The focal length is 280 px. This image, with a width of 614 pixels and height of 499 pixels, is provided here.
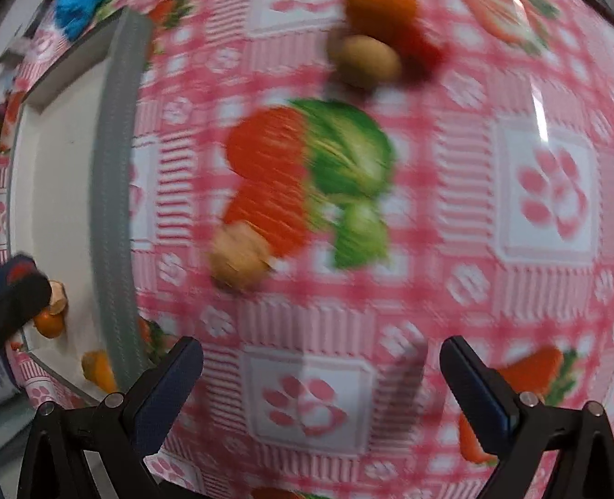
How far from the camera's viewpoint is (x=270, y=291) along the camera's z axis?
0.476ft

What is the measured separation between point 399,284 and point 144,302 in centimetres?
16.1

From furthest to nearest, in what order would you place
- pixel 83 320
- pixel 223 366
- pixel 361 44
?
pixel 83 320 → pixel 223 366 → pixel 361 44

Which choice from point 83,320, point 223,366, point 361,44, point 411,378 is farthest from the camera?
point 83,320

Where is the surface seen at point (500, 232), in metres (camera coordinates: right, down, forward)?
(0.094, -0.009, 0.114)

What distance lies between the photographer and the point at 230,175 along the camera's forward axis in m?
0.145

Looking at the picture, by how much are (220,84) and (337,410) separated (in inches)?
7.93

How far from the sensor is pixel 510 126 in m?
0.107

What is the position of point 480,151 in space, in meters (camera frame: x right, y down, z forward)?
(0.083, -0.049, 0.113)

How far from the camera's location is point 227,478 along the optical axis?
0.172 metres

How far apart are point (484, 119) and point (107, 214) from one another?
238mm

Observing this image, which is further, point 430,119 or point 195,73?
point 195,73

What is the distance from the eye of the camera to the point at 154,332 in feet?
0.554

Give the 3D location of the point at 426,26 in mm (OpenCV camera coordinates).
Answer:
(64, -126, 111)

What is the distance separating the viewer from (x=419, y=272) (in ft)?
0.415

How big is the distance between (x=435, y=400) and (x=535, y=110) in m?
0.170

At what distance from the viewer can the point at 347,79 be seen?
123mm

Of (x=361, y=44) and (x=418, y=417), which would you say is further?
(x=418, y=417)

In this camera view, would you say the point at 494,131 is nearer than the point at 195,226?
Yes

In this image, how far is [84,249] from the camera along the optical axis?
0.179 meters

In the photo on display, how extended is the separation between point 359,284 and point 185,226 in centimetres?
10.2

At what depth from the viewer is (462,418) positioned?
0.412 feet

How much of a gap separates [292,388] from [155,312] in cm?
10.1
